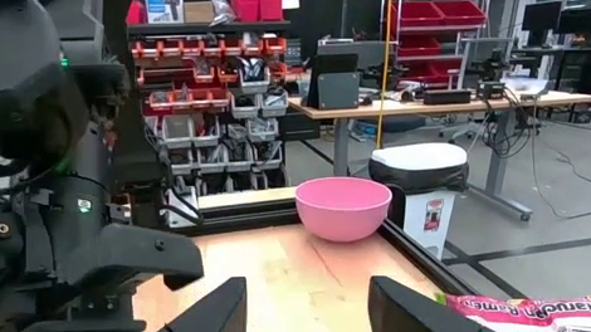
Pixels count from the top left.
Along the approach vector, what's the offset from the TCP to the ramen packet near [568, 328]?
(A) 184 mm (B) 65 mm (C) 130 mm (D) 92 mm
C
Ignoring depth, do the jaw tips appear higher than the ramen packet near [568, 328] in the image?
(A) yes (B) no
A
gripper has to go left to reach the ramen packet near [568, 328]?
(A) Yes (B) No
B
